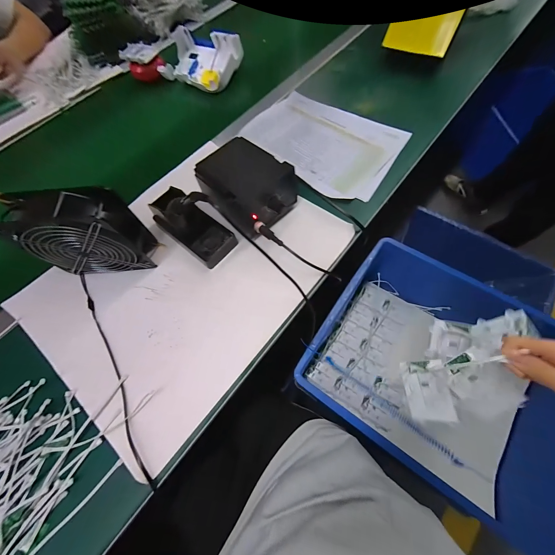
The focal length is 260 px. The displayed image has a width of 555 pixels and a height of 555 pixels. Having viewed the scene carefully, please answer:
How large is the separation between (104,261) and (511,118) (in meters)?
1.598

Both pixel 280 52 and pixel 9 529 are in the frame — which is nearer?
pixel 9 529

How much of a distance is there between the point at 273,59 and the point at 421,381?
119.5 cm

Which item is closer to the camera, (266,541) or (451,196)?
(266,541)

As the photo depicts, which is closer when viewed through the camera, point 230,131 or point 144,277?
point 144,277

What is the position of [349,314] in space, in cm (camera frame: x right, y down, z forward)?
(21.7, 11.1, 77.3)

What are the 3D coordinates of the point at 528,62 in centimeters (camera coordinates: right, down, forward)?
(136.2, -116.8, 139.8)

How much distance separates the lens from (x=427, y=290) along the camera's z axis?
742 millimetres

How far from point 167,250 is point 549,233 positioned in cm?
167.7

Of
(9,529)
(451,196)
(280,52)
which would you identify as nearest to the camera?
(9,529)

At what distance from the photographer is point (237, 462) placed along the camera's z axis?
1.496 ft

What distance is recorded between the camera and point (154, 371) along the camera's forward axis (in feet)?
1.243

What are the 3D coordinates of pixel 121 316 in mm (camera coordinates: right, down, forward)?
(-250, 63, 412)

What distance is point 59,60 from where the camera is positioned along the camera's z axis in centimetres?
66.3

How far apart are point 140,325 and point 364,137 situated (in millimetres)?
562

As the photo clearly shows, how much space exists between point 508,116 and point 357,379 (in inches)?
51.68

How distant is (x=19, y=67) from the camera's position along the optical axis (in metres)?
0.676

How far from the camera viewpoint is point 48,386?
364 mm

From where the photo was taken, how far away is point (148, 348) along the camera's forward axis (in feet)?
1.289

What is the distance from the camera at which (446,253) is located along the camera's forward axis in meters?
0.982

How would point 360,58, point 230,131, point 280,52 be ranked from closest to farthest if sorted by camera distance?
point 230,131
point 360,58
point 280,52

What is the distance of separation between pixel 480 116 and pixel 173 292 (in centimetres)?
153.9

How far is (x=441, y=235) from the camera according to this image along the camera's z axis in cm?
98.1
